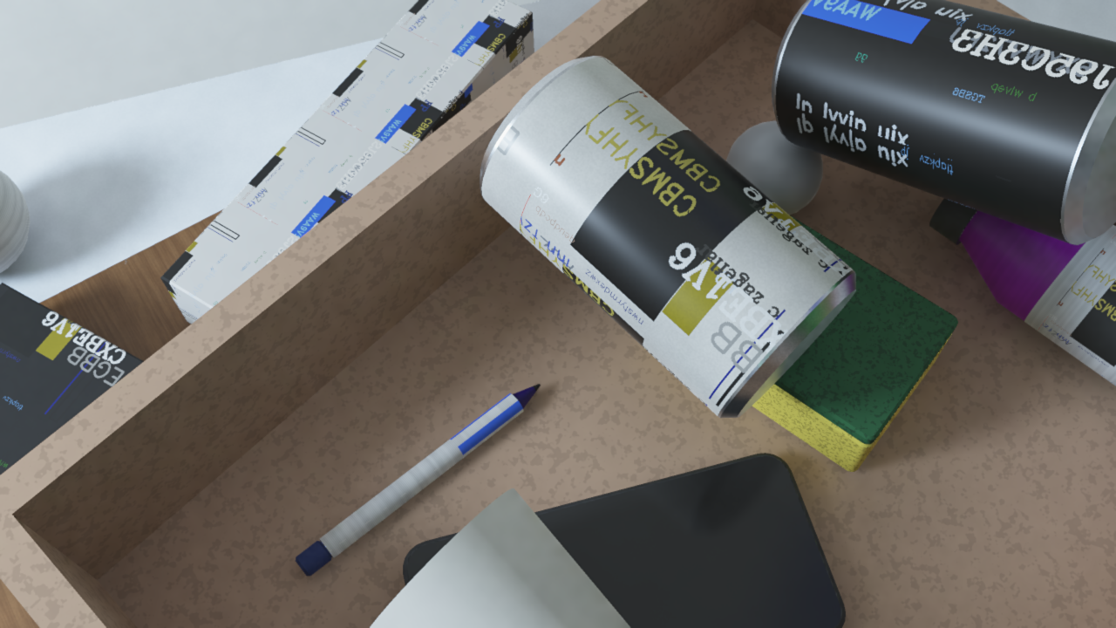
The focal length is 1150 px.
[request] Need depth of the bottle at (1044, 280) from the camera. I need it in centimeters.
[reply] 42.6 cm.
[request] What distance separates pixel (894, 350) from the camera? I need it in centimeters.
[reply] 41.9 cm.
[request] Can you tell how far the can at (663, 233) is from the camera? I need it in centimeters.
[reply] 36.3 cm.
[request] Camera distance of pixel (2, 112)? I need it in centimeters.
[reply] 84.5 cm.
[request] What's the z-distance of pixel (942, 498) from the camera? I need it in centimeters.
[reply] 42.6 cm.
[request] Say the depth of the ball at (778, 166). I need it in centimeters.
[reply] 45.6 cm.
